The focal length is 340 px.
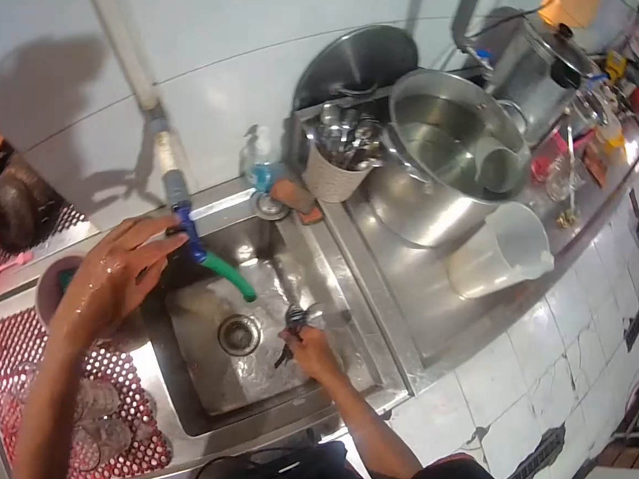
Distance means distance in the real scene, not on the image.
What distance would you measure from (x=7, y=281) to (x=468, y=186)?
1.185 metres

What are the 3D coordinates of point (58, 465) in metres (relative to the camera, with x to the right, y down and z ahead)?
(-0.255, 0.246, 0.212)

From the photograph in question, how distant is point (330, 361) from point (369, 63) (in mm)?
595

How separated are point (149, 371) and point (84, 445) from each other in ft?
0.802

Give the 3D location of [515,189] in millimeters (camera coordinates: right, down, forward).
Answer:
(421, -100, 622)

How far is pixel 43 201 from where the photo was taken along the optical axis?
58.6 cm

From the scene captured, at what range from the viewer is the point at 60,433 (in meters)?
0.223

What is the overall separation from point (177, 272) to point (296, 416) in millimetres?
572

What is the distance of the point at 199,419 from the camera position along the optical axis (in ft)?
2.613

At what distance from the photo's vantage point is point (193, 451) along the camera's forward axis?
1.764ft

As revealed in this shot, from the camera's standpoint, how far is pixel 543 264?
0.553 meters

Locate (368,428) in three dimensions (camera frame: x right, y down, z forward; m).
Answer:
(0.086, 0.279, 0.446)

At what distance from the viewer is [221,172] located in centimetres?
73.2

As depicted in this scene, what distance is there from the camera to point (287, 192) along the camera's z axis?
74.6cm

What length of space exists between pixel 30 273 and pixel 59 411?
23.47 inches

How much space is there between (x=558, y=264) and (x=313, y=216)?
72.4 cm

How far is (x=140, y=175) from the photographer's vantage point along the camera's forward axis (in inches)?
22.96

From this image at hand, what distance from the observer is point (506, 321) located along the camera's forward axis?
28.61 inches
